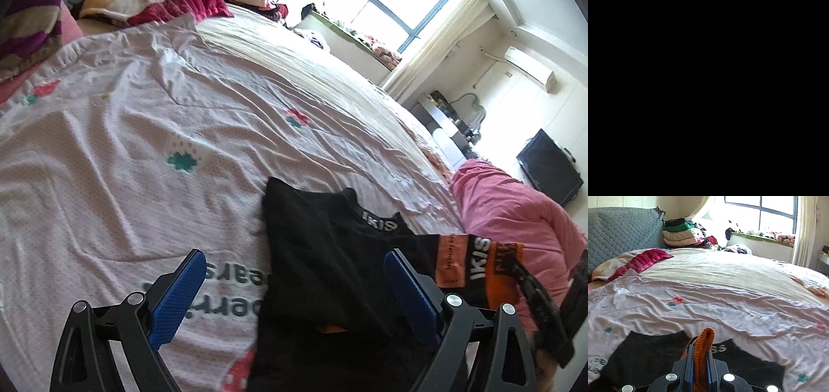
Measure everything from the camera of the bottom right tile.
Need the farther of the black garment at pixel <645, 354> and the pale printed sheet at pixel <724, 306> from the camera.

The pale printed sheet.

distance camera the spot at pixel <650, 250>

Roughly 107.5 centimeters.

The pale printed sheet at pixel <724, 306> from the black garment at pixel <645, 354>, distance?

Roughly 33.2 centimeters.

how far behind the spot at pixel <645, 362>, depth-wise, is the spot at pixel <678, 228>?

Roughly 151.1 centimeters.

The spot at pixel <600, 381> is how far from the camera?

Roughly 19.0 centimeters.

